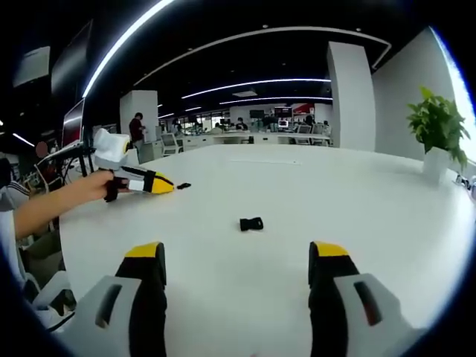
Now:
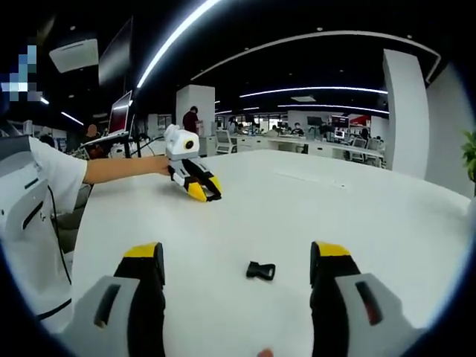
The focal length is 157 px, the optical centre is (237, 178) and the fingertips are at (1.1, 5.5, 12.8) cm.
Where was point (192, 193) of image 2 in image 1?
[159, 190]
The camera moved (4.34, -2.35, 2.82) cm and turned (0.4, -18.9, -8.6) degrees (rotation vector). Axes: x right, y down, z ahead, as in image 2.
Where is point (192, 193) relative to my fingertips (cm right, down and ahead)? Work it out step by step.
In image 1: (159, 190)
Lens distortion: too large to triangulate
Depth ≈ 33.0 cm
Right of the camera ≈ -9.8 cm
Down from the camera ≈ 3.4 cm
From the fingertips = (right, down, depth) - fingertips = (-9.8, 3.4, 33.0) - (1.1, 5.5, 12.8) = (-10.9, -2.1, 20.2) cm
Is that point where the fingertips would close? no
